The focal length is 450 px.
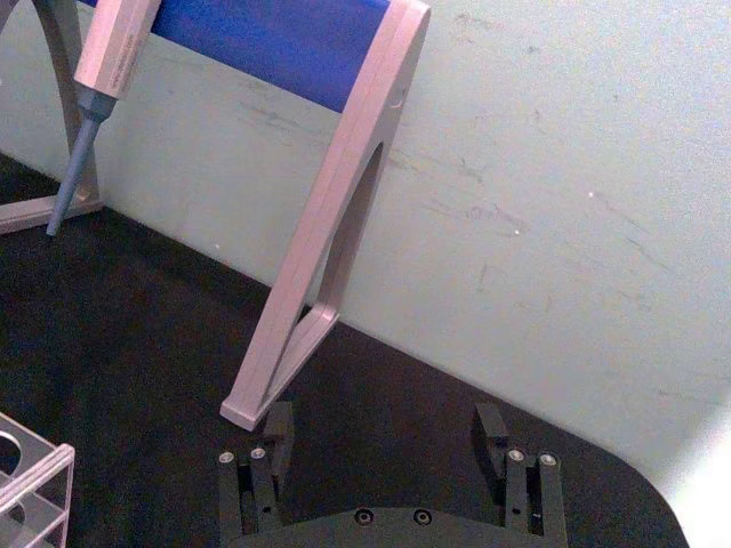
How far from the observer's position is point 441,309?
0.428 metres

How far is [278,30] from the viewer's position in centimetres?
26.5

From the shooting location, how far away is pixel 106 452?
25.6 cm

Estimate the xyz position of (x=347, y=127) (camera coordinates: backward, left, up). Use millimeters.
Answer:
(-259, 9, 85)

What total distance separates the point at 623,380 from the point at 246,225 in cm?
38.6

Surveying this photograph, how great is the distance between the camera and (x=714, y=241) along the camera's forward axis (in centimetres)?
34.9

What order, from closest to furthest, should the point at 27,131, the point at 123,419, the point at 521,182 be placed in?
the point at 123,419 < the point at 521,182 < the point at 27,131

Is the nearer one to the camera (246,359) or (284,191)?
(246,359)

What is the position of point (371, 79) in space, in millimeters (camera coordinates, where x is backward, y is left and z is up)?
(-253, -5, 110)

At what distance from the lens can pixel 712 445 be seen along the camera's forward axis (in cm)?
40.7

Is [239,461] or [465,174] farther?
[465,174]

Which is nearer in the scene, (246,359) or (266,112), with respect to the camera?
(246,359)

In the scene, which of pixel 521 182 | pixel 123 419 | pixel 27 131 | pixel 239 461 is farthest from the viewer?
pixel 27 131

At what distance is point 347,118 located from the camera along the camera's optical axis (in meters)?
0.258

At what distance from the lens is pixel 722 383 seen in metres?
0.385

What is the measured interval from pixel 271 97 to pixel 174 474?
312 mm

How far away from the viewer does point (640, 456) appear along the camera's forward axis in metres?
0.427

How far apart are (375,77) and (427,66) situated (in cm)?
12.8

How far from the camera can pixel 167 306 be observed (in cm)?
37.8

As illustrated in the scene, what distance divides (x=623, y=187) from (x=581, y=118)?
6.4cm

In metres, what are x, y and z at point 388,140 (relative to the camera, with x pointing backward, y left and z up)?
(-0.301, -0.017, 0.089)

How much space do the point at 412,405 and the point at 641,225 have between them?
0.237 m

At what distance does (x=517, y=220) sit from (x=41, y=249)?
410mm
